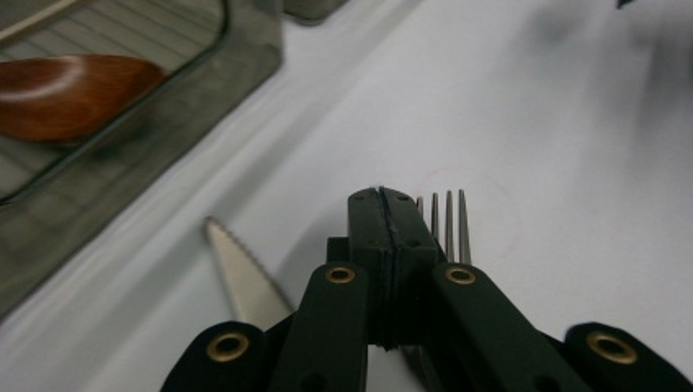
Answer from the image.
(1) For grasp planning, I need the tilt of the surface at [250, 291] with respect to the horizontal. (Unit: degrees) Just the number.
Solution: 6
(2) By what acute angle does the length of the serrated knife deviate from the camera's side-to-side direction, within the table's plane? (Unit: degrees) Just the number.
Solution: 51
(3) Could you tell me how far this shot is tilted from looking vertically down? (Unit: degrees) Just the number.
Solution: 30
